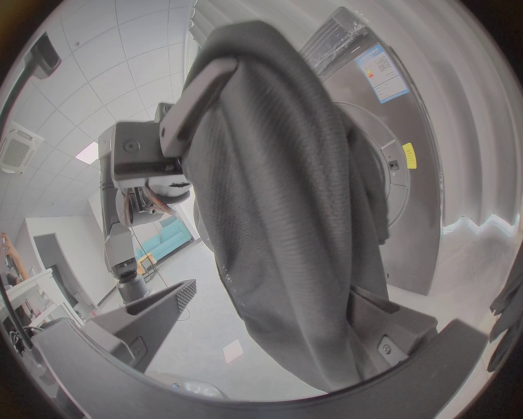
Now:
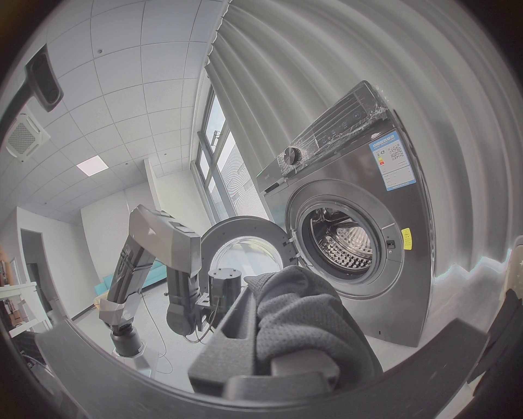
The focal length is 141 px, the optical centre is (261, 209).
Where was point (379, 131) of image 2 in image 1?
[363, 45]
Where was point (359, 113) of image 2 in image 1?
[341, 33]
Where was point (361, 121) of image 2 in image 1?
[343, 38]
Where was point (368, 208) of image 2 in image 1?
[364, 126]
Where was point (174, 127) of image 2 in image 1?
[166, 96]
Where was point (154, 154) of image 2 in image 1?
hidden
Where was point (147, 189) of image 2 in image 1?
hidden
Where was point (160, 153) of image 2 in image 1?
hidden
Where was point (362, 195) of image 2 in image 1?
[357, 113]
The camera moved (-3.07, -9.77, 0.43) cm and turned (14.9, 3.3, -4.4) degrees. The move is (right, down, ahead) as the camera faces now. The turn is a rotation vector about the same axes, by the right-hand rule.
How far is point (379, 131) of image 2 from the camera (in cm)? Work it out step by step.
Same point in image 1: (363, 45)
Lens distortion: too large to triangulate
Estimated depth ≈ 21.3 cm
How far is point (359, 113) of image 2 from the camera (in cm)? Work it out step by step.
Same point in image 1: (341, 33)
Lens distortion: too large to triangulate
Estimated depth ≈ 22.7 cm
